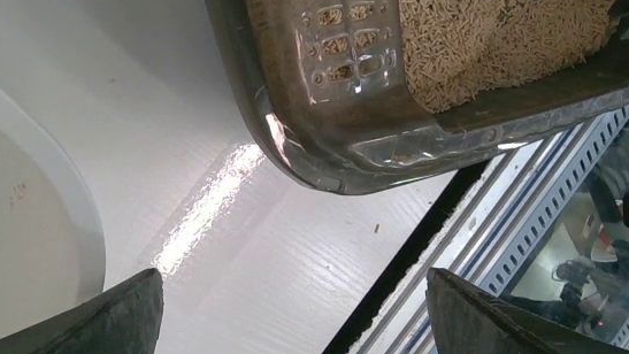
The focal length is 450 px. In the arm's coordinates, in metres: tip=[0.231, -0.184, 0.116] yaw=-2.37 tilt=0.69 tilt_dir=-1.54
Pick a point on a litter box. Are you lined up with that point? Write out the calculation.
Litter box: pixel (354, 136)
Spot straight below the gripper: (195, 193)
Gap right in the image ~ 0.041 m
Gap up in the image ~ 0.039 m
Image right, in the arm's axes = (cos(yaw), sin(yaw)) = (cos(-2.37), sin(-2.37)) = (-0.717, -0.697)
Image up, in the arm's axes = (-sin(yaw), cos(yaw)) = (0.697, -0.717)
Move = gap right * image right + gap up * image up = 0.041 * (-0.717, -0.697) + 0.039 * (0.697, -0.717) = (-0.002, -0.057) m
Target = tip + move = (0.231, -0.184) + (-0.002, -0.057) = (0.229, -0.241) m
Distance to move = sqrt((-0.002)**2 + (-0.057)**2) = 0.057 m
Lined up (within 0.02 m)? 0.057 >= 0.02, so no
